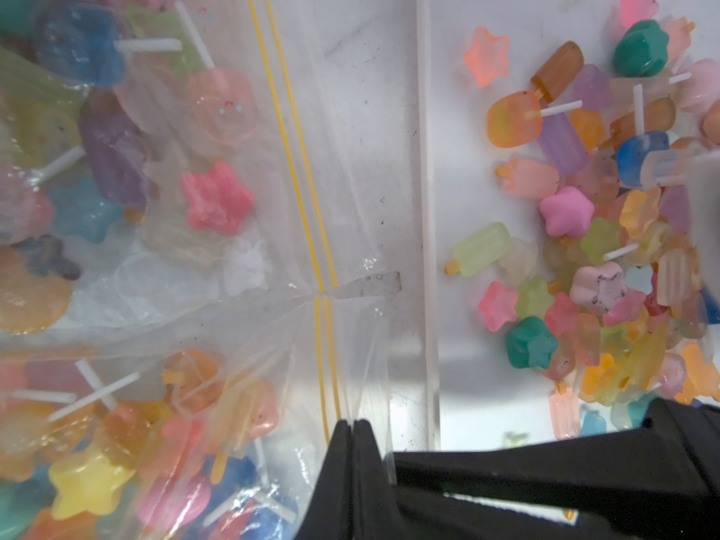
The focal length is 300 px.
Which of point 114,55 and point 549,432 is at the front, depth-wise?
=> point 114,55
what depth is point 327,71 at
[centimeters] Number only.
=> 11.9
Say the depth of point 176,347. [centimeters] Number only.
=> 11.5
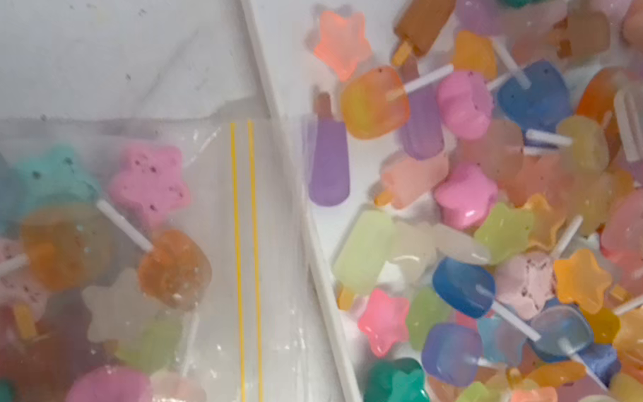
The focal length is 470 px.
Which of point 408,212 and point 81,141 is at the front, depth-wise?
=> point 81,141
what depth is point 549,354 at
[centimeters] Number only.
=> 19.4
Say the depth of point 140,53. [centimeters] Number only.
=> 14.4
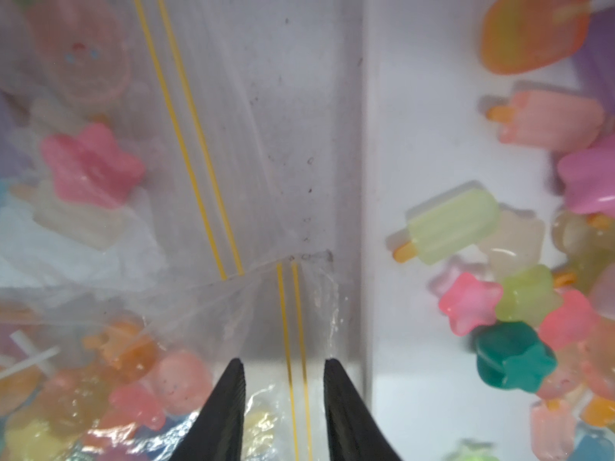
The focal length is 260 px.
Which of point 71,23 and point 202,317 is at the front, depth-wise?
=> point 71,23
what depth is point 524,234 at
[centimeters] Number only.
=> 9.2
Say the depth of point 431,338. [centimeters] Number only.
=> 10.3
